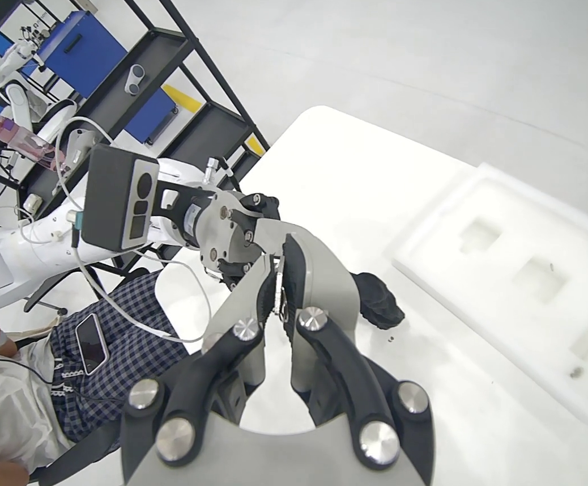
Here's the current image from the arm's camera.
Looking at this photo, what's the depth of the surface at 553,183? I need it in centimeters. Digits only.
94.7
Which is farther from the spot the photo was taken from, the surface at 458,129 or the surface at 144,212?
surface at 458,129
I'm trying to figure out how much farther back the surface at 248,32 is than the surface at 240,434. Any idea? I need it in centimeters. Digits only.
222.9
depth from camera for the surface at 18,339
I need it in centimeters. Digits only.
76.4
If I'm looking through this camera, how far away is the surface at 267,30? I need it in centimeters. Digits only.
216.8
